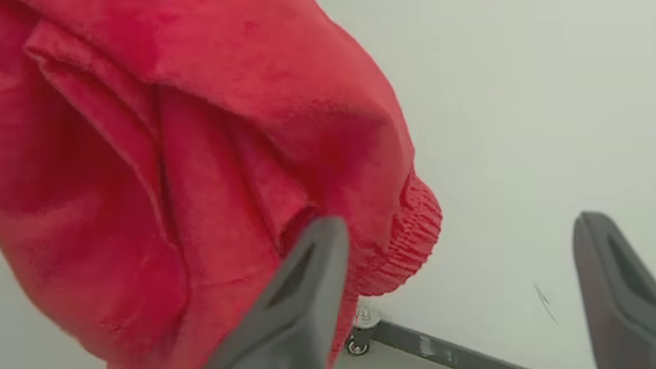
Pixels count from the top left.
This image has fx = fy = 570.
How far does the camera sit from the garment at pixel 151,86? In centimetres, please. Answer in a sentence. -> The estimated depth of the garment at pixel 151,86 from the camera is 15.0 centimetres.
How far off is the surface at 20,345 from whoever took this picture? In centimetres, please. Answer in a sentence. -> The distance from the camera to the surface at 20,345 is 72.1 centimetres.
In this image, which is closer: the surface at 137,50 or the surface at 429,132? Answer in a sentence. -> The surface at 137,50 and the surface at 429,132 differ in depth, and the closer of them is the surface at 137,50.
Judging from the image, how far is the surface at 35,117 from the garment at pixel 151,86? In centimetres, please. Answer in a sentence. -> In the real scene, the surface at 35,117 and the garment at pixel 151,86 are separated by 2.6 centimetres, point to point.
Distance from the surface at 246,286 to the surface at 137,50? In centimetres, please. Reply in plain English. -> Straight-line distance, the surface at 137,50 to the surface at 246,286: 6.4 centimetres.
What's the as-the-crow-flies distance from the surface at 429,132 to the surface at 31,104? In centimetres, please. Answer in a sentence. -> The distance of the surface at 429,132 from the surface at 31,104 is about 67.0 centimetres.
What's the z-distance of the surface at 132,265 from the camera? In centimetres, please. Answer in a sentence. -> The camera sees the surface at 132,265 at a depth of 16.3 centimetres.
